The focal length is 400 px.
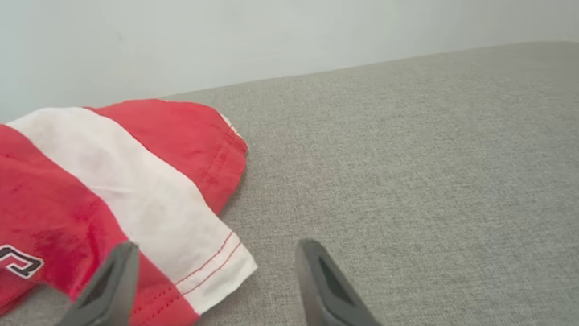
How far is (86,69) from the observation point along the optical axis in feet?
1.856

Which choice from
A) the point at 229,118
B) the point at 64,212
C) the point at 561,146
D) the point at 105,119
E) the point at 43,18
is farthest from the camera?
the point at 43,18

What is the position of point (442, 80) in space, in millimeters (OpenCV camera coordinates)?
(122, -64, 355)

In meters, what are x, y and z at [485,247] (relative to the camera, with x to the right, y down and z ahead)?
(0.086, 0.038, 0.183)

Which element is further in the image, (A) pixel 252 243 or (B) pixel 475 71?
(B) pixel 475 71

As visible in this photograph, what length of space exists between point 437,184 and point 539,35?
514mm

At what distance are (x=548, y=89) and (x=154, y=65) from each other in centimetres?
46.0

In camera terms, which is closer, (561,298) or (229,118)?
(561,298)

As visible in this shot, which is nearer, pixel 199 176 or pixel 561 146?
pixel 199 176

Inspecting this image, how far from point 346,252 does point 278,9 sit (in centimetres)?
45.6

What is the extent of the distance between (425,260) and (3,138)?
0.599 feet

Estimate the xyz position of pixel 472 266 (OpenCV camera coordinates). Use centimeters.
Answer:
(7.8, 4.4, 17.4)

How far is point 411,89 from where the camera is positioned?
1.112 ft

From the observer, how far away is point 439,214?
20.2cm

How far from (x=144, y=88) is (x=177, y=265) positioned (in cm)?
49.3

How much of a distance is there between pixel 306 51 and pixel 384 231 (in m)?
0.442

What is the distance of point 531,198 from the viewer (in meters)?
0.212

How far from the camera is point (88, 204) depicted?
0.494 feet

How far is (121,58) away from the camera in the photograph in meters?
0.566

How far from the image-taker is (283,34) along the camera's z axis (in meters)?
0.581

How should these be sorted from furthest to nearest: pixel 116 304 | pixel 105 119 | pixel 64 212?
pixel 105 119, pixel 64 212, pixel 116 304

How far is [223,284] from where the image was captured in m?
0.147

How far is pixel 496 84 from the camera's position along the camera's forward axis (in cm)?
34.3
